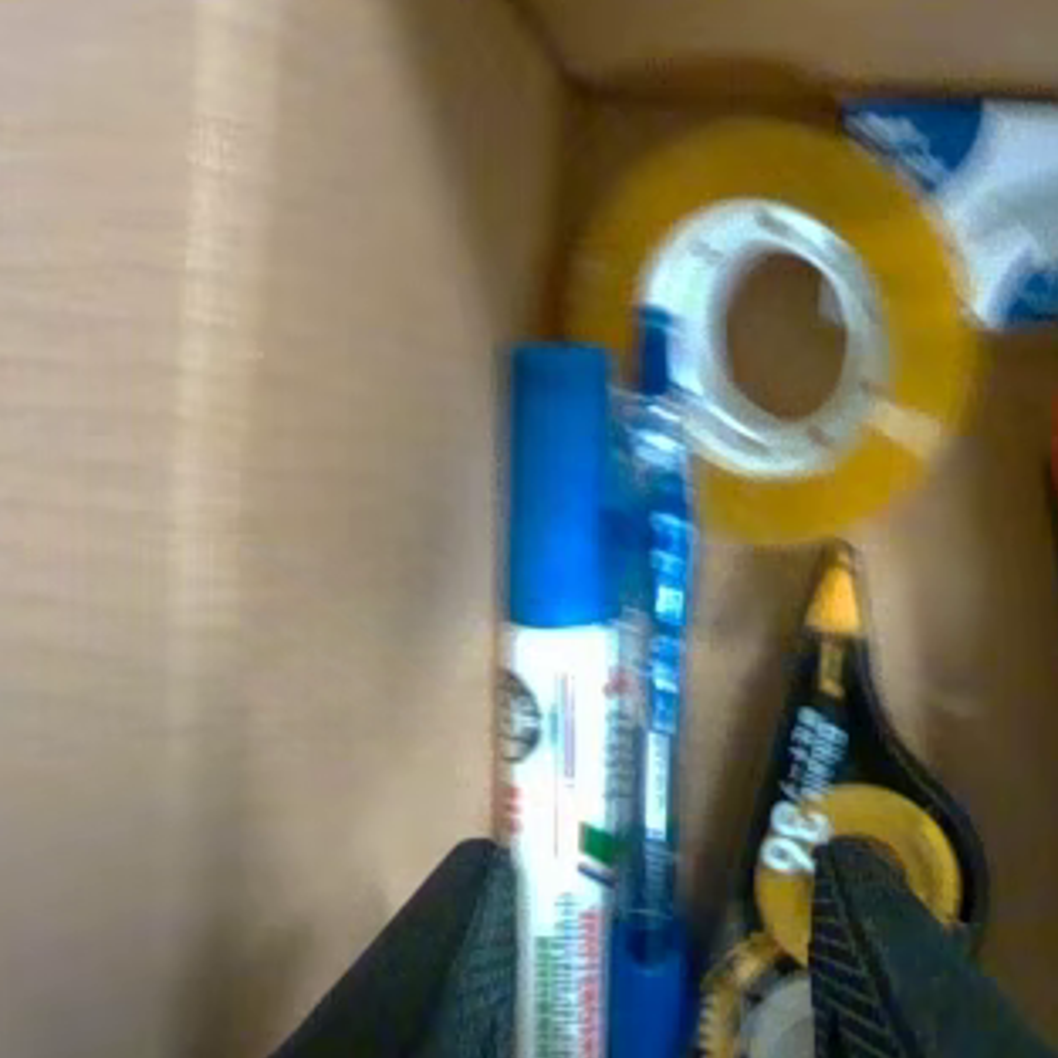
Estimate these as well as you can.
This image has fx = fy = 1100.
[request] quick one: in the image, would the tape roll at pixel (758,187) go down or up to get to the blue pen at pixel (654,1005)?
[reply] Down
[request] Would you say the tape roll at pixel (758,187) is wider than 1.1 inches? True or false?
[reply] True
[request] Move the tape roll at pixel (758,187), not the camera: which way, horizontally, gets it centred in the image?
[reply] Left
